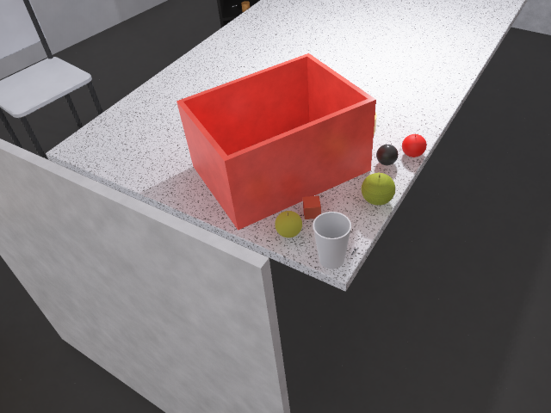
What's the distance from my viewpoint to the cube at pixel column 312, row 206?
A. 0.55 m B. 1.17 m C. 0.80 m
B. 1.17 m
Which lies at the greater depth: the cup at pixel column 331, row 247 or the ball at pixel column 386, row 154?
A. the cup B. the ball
B. the ball
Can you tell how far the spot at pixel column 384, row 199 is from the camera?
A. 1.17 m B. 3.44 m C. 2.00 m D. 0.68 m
A. 1.17 m
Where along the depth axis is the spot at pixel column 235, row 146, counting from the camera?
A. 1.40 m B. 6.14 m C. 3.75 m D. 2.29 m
A. 1.40 m
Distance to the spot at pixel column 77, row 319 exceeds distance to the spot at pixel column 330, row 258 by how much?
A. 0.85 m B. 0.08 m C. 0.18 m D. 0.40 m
D. 0.40 m
